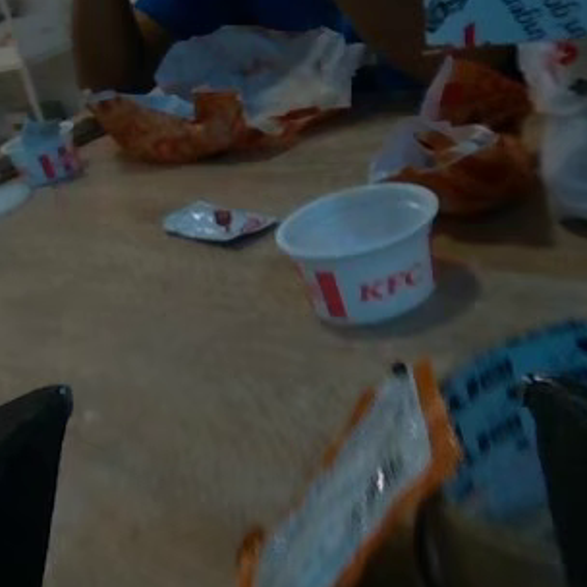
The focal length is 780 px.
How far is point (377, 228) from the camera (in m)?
0.353
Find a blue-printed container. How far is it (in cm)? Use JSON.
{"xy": [499, 425], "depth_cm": 18.5}
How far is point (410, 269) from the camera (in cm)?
31.4
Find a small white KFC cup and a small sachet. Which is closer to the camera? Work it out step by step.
Small white KFC cup: at (360, 251), depth ≈ 30.7 cm
Small sachet: at (333, 543), depth ≈ 17.5 cm
Depths: 17.5 < 30.7
Answer: small sachet
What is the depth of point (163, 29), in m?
0.861
